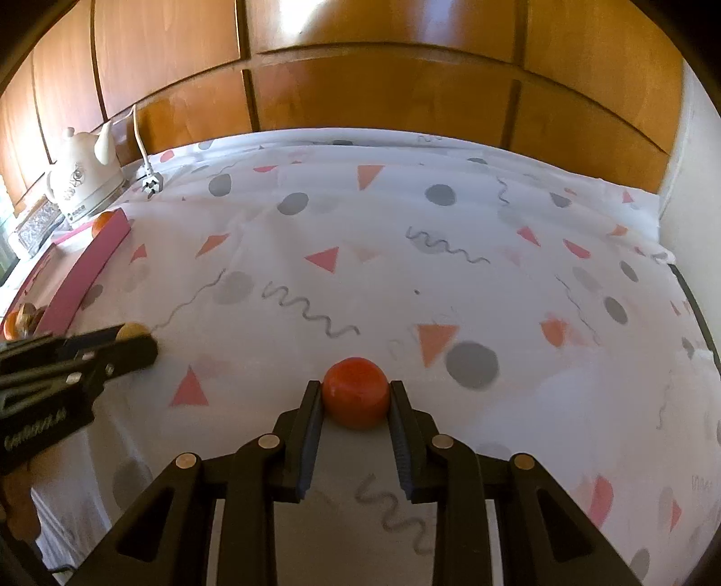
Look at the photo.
Q: Considering the gripper fingers open to 1.5 cm, is the red tomato-like fruit at 356,392 too wide to fit between them? (yes/no)
A: Yes
Q: Looking through the camera, how would the red tomato-like fruit at 356,392 have to move, left/right, up/down and forward/back, to end up at the tan fruit at 129,330? No need to be exact.
A: 13 cm left / 2 cm up / 2 cm forward
